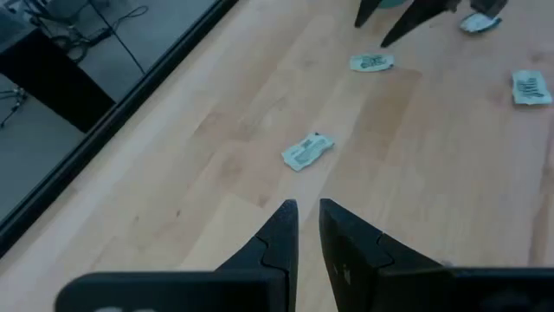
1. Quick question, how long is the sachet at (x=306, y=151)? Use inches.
approx. 2.4 in
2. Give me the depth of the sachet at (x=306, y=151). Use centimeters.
approx. 33.0 cm
